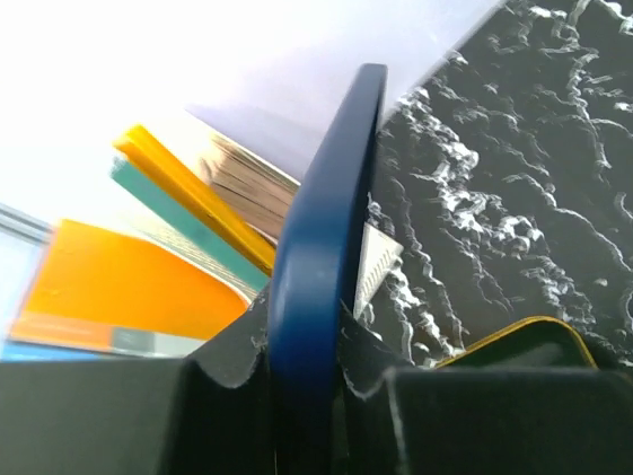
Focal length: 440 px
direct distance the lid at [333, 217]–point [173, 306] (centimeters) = 47.6
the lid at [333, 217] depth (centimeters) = 9.0
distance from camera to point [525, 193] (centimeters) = 41.4
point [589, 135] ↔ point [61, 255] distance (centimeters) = 56.7
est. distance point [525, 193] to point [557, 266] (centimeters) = 8.7
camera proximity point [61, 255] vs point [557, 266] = point [557, 266]
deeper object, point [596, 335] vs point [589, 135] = point [589, 135]
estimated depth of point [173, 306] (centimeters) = 52.4
